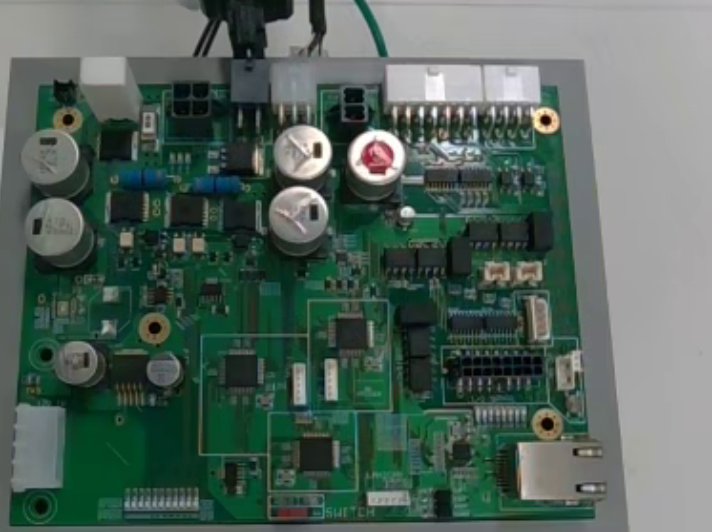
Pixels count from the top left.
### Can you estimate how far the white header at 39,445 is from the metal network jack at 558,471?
14.5 centimetres

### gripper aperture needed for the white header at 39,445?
1.3 centimetres

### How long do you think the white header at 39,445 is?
2.3 centimetres

